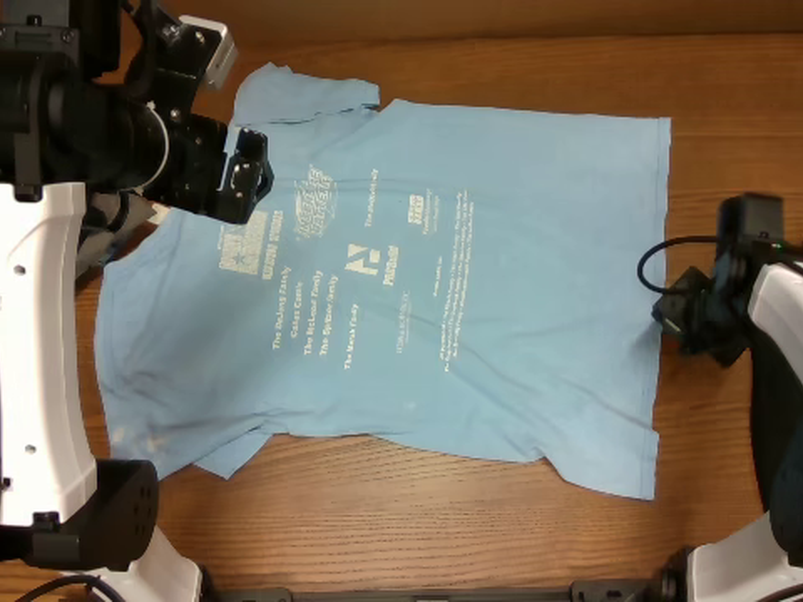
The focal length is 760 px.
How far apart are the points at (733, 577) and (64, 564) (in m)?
0.493
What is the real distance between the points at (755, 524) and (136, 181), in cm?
51.4
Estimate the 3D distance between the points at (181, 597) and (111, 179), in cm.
36.8
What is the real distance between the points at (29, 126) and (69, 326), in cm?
11.3
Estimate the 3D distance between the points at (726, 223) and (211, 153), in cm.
51.2
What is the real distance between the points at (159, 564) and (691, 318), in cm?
57.2
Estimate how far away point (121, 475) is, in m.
0.466
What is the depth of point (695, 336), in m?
0.824
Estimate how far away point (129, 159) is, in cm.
47.6
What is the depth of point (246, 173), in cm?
53.4
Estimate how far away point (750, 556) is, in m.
0.579
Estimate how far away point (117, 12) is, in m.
0.454
